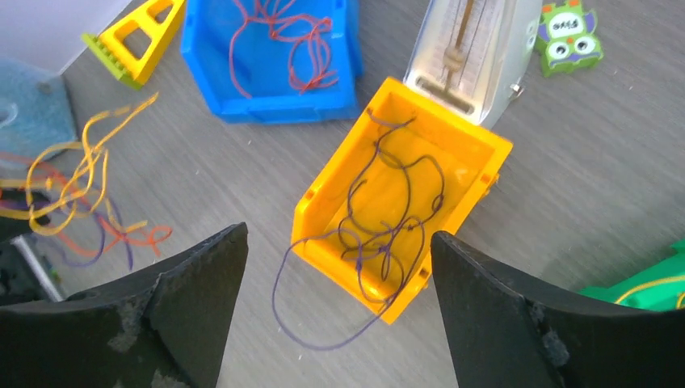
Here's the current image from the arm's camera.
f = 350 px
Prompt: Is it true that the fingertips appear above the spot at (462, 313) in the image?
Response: Yep.

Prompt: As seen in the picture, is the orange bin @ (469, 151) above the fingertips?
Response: Yep.

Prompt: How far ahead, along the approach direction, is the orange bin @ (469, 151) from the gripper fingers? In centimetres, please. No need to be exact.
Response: 15 centimetres.

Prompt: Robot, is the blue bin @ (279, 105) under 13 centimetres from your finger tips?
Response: Nope.

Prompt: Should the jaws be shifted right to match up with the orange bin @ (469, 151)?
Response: Yep.

